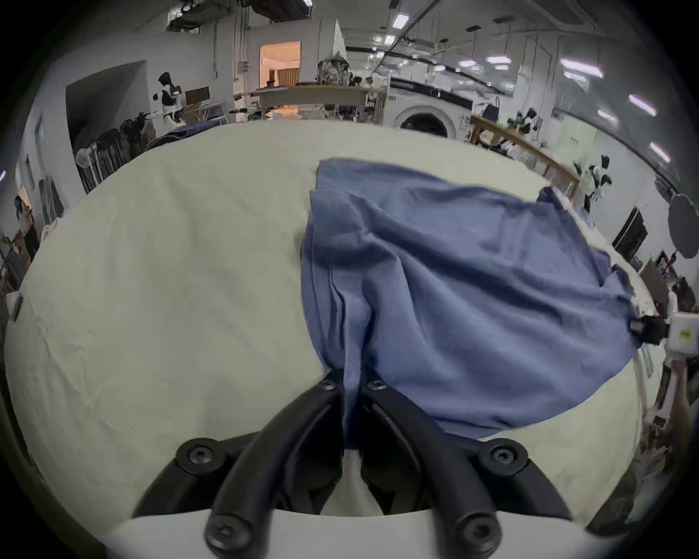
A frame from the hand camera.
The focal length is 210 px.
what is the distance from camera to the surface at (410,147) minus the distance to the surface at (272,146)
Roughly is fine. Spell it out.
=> Eleven centimetres
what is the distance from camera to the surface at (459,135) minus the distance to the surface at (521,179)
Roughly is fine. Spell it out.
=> Fifty-nine centimetres
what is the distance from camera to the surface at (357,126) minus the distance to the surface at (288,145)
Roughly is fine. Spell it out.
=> Twenty-five centimetres
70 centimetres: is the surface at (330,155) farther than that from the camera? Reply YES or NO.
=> NO
